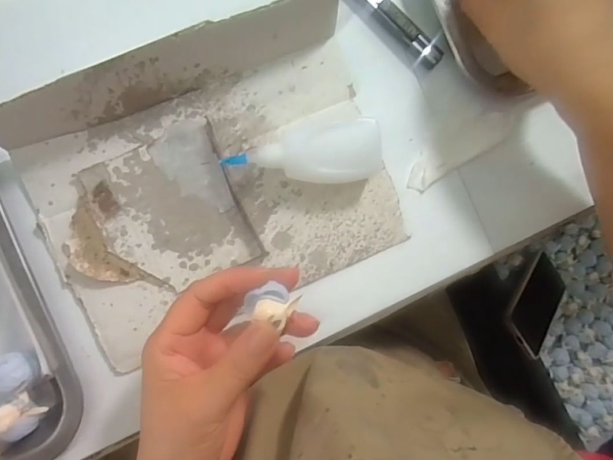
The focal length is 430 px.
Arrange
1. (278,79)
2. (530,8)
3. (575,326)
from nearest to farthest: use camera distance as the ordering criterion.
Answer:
(530,8) < (278,79) < (575,326)

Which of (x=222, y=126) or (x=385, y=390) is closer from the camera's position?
(x=385, y=390)

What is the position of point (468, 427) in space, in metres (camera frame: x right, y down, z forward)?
(0.090, 0.110, 0.241)

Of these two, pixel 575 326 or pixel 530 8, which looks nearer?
pixel 530 8

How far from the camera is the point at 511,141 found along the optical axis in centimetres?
33.3

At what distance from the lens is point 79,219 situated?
28.1 centimetres

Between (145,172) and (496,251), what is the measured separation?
0.264m

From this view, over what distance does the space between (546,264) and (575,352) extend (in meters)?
0.176

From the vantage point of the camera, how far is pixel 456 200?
34.1 centimetres

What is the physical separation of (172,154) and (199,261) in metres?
0.075

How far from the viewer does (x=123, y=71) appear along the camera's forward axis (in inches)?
9.96

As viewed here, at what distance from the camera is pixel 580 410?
71.2cm

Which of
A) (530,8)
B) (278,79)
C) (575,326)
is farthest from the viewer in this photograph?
(575,326)

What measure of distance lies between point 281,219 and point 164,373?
5.21 inches

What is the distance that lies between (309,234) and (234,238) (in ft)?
0.177

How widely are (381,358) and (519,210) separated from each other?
0.516 feet

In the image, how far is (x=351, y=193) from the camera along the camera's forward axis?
31.3cm

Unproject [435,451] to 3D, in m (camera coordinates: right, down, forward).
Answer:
(0.065, 0.112, 0.219)

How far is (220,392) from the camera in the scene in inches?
8.21

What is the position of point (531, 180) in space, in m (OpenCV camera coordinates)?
(0.171, -0.038, 0.342)

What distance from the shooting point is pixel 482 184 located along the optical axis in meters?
0.333

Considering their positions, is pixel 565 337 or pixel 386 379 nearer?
pixel 386 379

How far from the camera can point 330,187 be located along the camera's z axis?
309mm
